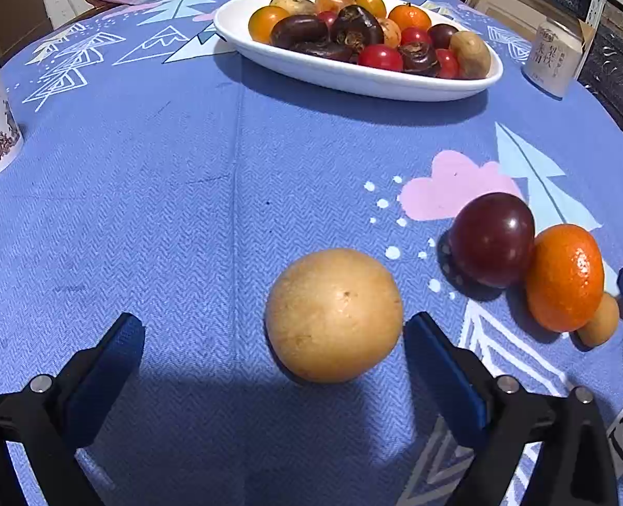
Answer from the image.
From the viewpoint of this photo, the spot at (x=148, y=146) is sixteen centimetres away.
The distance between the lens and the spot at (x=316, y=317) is nine centimetres.
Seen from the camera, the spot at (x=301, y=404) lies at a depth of ten centimetres.
